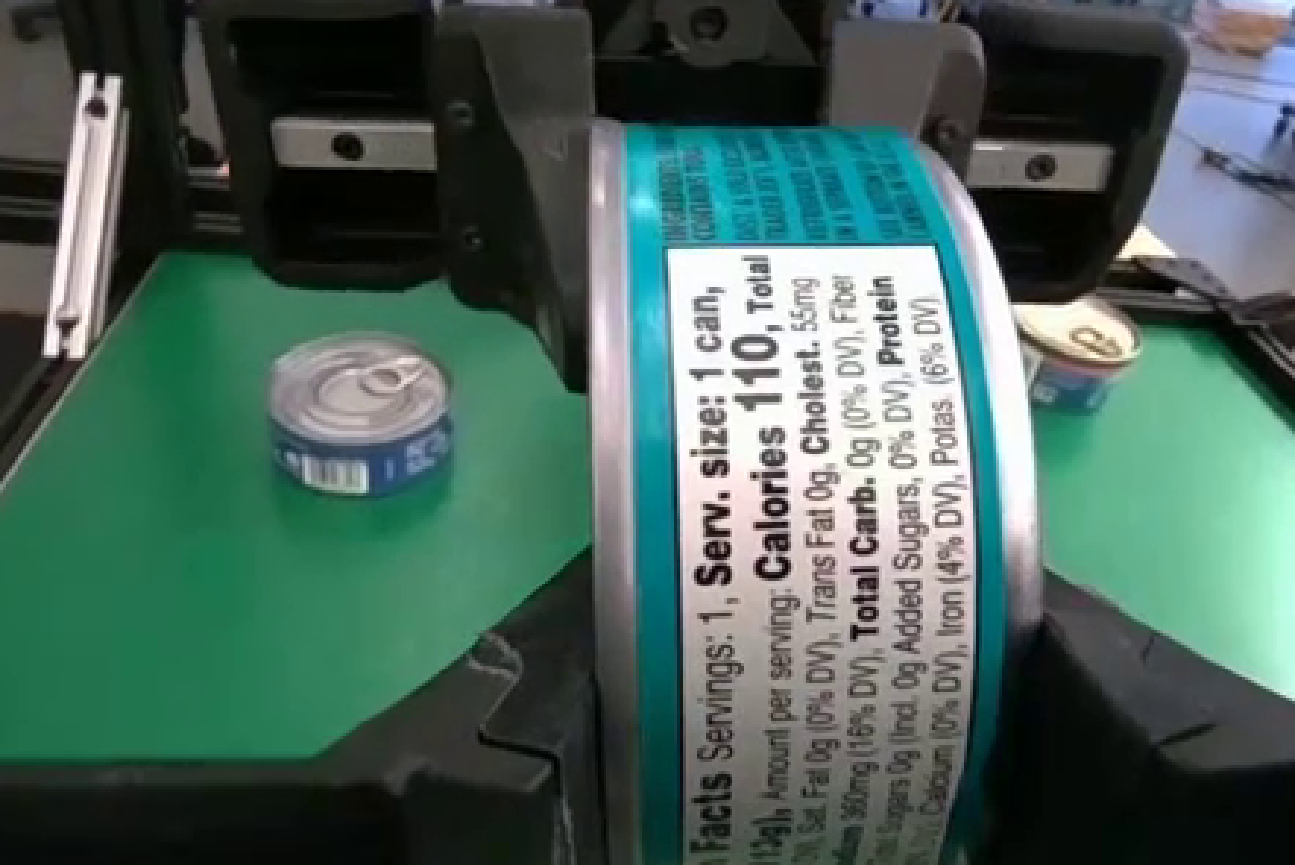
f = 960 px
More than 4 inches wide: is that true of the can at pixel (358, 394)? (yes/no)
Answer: no
